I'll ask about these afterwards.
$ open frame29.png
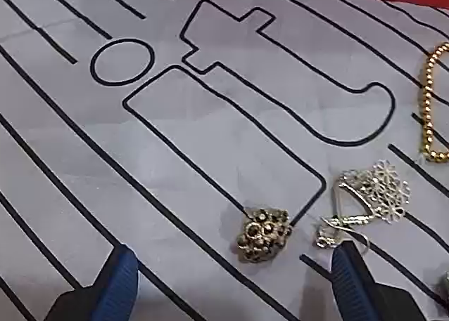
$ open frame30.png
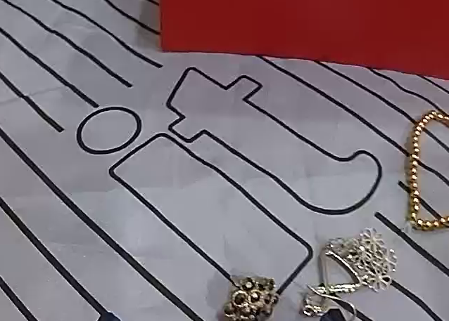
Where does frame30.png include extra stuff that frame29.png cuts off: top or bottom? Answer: Top.
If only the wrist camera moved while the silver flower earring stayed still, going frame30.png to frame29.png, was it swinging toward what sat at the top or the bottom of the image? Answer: The bottom.
